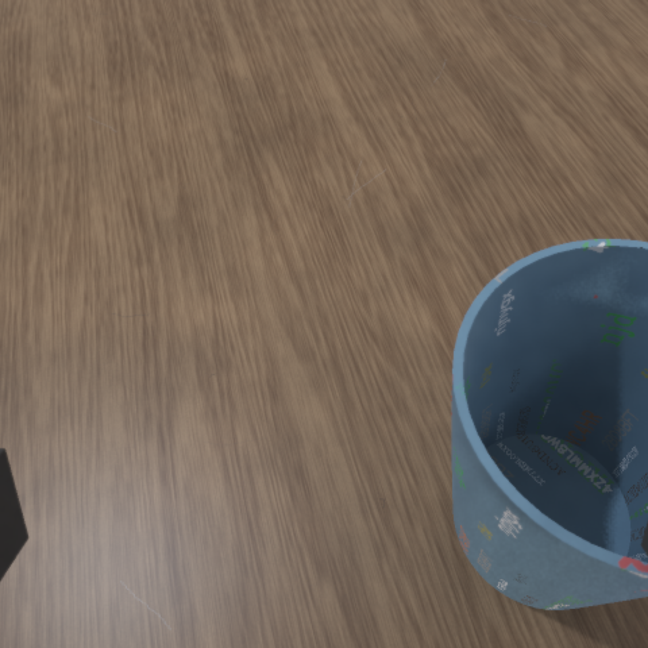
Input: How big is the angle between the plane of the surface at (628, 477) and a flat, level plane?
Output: 85 degrees
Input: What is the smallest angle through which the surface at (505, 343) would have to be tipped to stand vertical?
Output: 5 degrees
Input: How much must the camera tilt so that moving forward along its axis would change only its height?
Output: 33 degrees
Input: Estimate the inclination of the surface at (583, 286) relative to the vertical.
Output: 4 degrees
